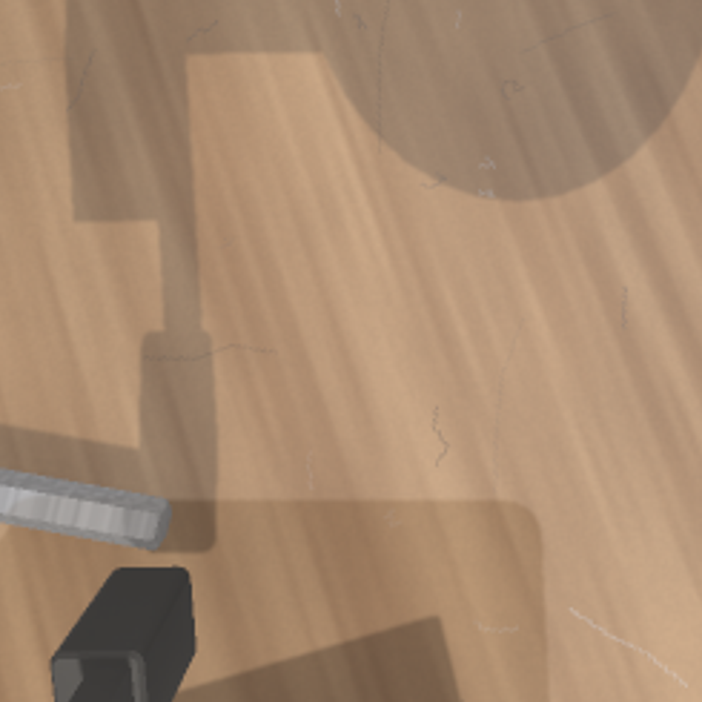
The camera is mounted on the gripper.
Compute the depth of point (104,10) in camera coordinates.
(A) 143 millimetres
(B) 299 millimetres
A

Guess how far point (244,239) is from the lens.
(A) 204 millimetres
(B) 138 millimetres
B

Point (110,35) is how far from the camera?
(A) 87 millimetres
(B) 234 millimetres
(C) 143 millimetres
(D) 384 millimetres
C

